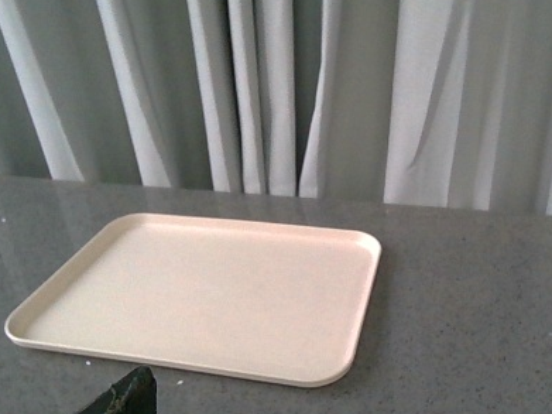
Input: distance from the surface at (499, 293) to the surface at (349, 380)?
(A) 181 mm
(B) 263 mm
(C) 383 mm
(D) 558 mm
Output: A
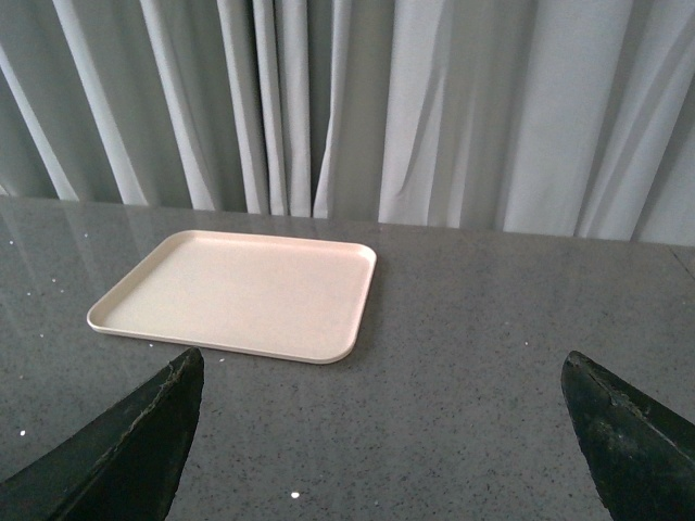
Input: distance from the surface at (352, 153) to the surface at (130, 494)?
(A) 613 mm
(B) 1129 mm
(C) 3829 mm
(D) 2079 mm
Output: A
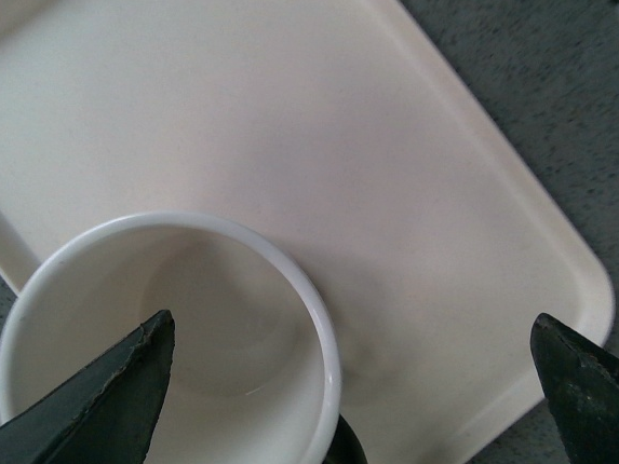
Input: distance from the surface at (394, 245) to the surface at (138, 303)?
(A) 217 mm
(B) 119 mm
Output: B
